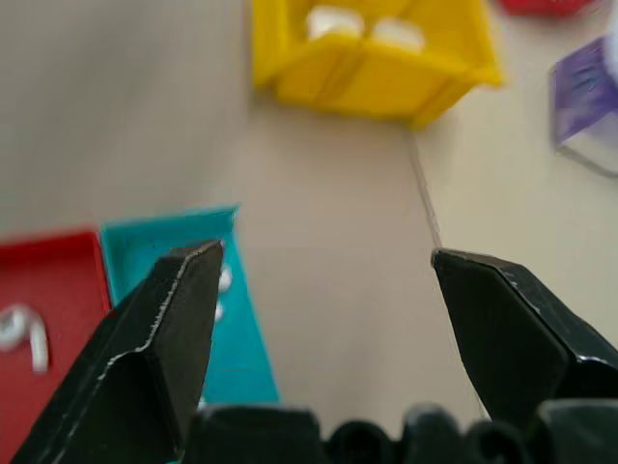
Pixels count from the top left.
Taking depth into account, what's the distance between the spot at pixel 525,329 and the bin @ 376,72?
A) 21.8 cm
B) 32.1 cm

A) 21.8 cm

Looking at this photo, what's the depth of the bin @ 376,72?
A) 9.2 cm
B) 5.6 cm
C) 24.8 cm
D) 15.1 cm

C) 24.8 cm

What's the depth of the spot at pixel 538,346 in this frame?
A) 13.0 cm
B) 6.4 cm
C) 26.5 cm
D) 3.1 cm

B) 6.4 cm

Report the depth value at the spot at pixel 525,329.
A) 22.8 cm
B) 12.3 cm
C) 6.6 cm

C) 6.6 cm

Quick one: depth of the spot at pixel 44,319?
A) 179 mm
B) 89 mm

A) 179 mm

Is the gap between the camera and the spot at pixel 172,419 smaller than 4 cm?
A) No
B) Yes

A) No

